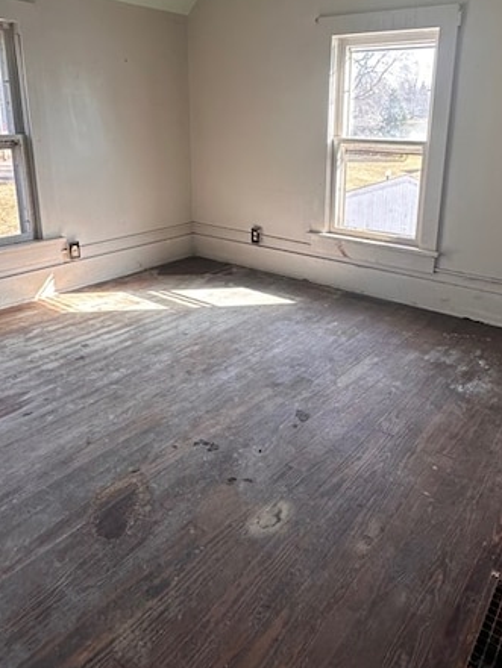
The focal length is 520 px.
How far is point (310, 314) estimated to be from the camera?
358cm

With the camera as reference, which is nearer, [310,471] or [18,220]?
[310,471]

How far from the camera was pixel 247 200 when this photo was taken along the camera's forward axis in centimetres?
434

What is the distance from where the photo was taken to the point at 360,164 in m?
3.59

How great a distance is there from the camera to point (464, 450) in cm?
219

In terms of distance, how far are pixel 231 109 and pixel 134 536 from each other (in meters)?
3.42

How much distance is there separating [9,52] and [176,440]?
2.82 metres

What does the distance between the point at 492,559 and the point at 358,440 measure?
691mm

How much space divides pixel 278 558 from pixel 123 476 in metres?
0.70

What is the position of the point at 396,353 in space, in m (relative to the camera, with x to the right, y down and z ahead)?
(0.86, 0.09, 2.99)

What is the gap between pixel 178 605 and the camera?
1.62m

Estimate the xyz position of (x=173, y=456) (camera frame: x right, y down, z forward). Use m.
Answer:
(-0.30, 0.47, 2.21)

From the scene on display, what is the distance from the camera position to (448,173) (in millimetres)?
3146

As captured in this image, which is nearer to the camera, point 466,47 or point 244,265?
point 466,47

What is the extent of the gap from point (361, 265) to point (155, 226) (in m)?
1.88

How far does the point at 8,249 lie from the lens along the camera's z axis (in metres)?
3.63

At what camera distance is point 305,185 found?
391 cm

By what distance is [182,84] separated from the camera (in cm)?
427

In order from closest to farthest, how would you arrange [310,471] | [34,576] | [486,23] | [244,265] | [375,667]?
[375,667] < [34,576] < [310,471] < [486,23] < [244,265]

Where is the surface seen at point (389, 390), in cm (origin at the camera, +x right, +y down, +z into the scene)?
(71, 26, 263)

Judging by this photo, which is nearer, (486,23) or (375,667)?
(375,667)

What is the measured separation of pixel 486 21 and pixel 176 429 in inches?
111

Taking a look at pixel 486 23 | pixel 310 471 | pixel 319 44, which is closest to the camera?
pixel 310 471
